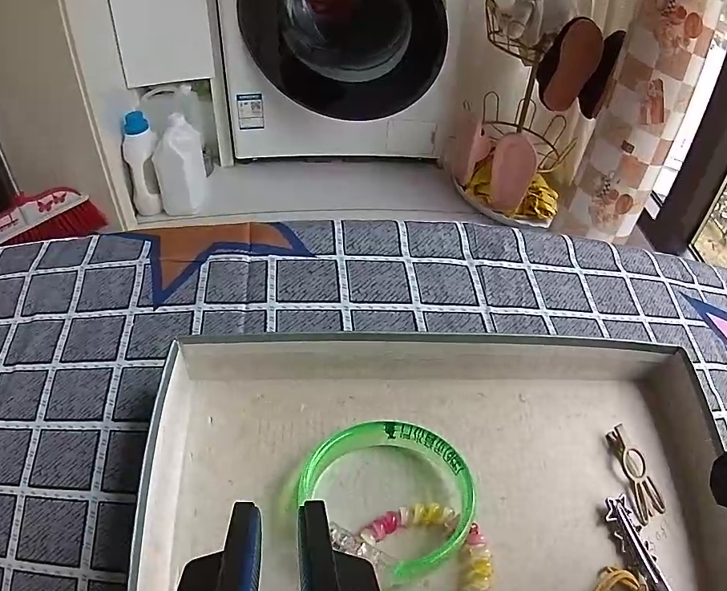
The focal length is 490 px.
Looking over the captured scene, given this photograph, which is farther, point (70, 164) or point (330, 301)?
point (70, 164)

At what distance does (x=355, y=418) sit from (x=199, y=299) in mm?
119

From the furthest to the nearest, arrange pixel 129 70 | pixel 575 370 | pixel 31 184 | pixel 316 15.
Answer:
pixel 129 70 → pixel 316 15 → pixel 31 184 → pixel 575 370

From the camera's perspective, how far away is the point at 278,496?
20.4cm

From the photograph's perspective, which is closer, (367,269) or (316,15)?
(367,269)

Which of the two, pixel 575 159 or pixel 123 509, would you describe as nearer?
pixel 123 509

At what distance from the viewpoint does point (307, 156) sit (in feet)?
4.53

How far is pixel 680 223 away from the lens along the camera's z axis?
102.4 centimetres

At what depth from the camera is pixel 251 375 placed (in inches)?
9.47

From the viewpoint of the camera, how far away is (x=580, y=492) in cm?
21.8

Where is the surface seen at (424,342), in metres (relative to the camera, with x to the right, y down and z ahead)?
(0.030, 0.022, 0.238)

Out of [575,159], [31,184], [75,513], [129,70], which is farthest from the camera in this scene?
[575,159]

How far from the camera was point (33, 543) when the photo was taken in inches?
6.77

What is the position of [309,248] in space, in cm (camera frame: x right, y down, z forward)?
(-3.4, -3.1, 31.7)

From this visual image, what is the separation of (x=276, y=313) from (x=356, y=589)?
0.21 m

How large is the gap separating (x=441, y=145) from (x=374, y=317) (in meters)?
1.19

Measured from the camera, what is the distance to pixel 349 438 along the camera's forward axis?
21.5 centimetres

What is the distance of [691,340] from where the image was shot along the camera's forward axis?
30.8 cm

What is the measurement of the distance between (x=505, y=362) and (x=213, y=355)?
0.486 ft

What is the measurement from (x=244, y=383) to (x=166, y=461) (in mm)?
60

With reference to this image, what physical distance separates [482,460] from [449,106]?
1221mm

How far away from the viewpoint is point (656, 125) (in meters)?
0.80

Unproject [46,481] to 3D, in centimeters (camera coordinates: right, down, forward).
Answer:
(-15.6, 8.8, 19.5)
